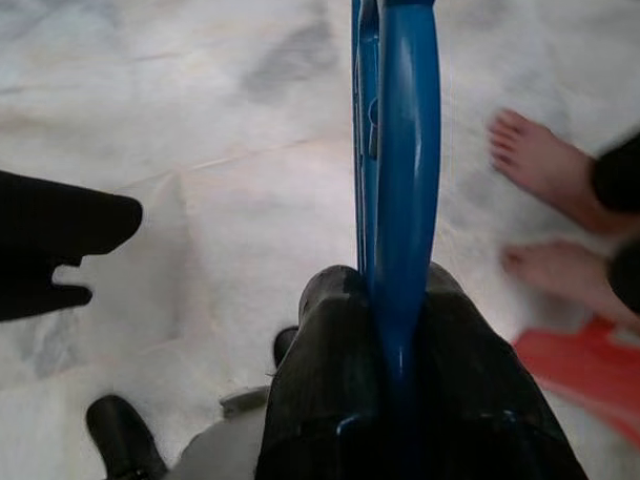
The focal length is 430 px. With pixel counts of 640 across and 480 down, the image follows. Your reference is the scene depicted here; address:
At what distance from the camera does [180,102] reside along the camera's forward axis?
2.094 ft

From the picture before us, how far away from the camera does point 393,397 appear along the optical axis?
0.216ft

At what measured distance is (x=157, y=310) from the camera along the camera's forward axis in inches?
24.10

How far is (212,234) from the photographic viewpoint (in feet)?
2.043

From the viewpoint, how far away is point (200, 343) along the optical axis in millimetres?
608

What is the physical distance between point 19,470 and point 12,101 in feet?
1.798

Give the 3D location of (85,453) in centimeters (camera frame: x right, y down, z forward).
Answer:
(-33.4, 30.4, 60.1)

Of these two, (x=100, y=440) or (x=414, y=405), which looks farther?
(x=100, y=440)

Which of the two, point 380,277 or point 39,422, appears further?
point 39,422

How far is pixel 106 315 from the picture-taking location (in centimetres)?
61.1

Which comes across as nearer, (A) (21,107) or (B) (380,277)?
(B) (380,277)

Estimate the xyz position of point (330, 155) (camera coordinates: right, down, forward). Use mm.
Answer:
(16, -125, 629)

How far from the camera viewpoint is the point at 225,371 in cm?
60.6

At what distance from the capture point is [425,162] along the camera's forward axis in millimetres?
63

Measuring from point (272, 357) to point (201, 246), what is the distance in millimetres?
192

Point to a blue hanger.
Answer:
[398,176]

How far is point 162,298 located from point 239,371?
0.153 meters

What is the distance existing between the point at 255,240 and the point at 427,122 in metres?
0.569
